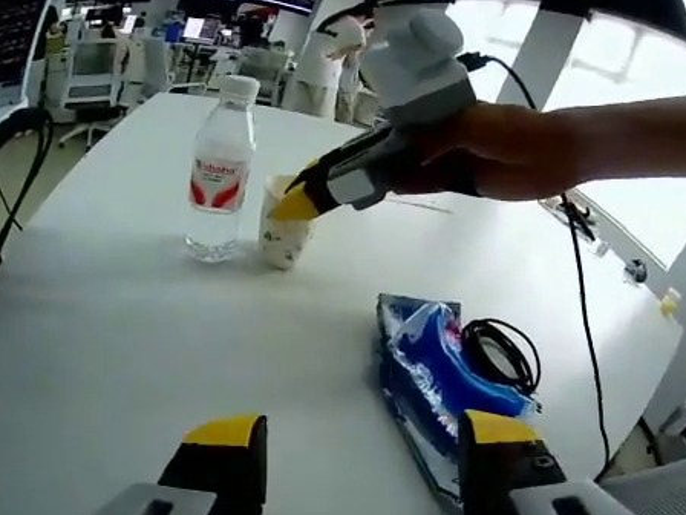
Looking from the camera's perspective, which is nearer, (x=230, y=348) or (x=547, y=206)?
(x=230, y=348)

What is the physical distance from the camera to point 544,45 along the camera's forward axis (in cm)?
223.2

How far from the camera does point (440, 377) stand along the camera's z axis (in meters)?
0.244

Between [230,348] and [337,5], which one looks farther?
[337,5]

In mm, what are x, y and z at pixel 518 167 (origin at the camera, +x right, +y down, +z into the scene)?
(116, -62, 187)

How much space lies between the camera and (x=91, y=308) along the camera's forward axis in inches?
8.17

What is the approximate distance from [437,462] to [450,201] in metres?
0.651

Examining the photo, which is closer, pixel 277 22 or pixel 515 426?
pixel 515 426

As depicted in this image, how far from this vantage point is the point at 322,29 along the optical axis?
2185 mm

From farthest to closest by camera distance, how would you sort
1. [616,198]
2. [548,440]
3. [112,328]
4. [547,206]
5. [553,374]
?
[616,198] > [547,206] > [553,374] > [548,440] > [112,328]

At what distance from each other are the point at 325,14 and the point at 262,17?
3.550ft

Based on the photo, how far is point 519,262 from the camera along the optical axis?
0.595 meters

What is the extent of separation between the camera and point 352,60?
2.434 metres

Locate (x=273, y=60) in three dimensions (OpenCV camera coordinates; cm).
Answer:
(-68.4, -187.1, 261.1)

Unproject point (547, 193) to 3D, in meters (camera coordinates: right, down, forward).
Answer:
(0.139, -0.046, 0.187)

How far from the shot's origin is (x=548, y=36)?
7.090 feet

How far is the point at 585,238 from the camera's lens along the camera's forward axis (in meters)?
1.274

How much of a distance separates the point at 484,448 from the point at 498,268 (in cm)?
51.3

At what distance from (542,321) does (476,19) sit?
4.342 meters

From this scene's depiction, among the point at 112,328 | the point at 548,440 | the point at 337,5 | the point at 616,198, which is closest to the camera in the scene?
the point at 112,328

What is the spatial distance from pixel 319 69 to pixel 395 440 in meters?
2.694

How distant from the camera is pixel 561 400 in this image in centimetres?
29.4

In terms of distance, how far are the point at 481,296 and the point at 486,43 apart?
3.938 metres
